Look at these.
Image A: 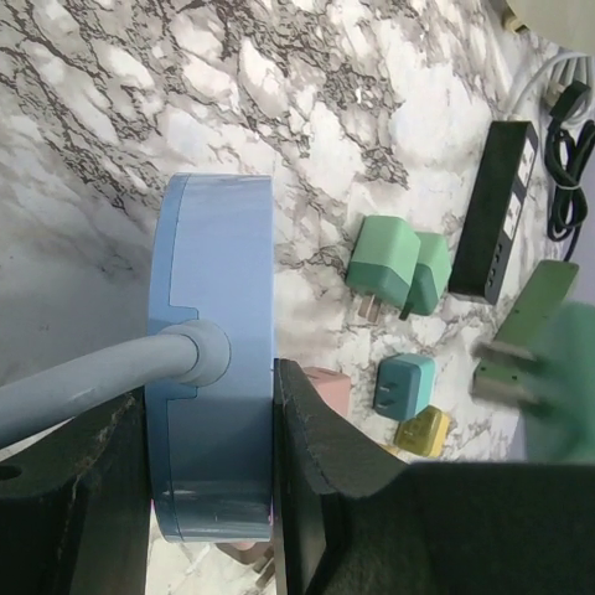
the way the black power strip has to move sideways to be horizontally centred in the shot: left.
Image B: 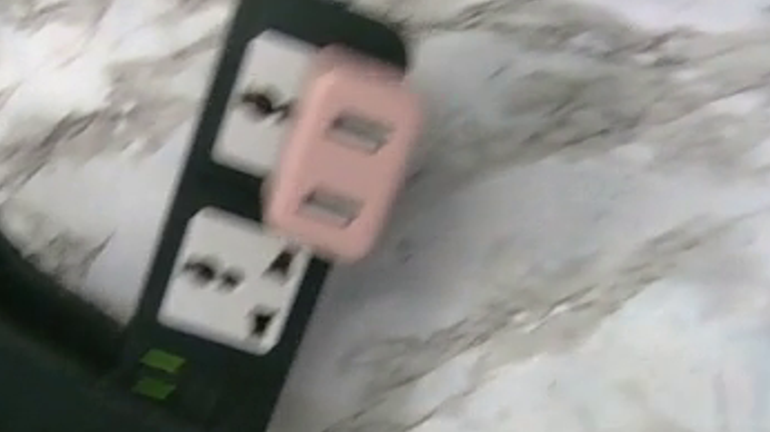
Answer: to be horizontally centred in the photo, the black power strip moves right.
